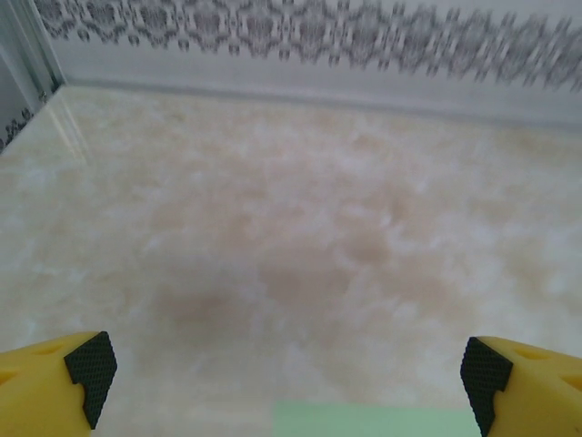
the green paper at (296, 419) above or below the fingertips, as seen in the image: below
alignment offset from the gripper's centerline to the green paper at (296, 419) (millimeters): 5 right / 131 down
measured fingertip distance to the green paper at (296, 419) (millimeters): 150
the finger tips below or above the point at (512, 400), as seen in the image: above
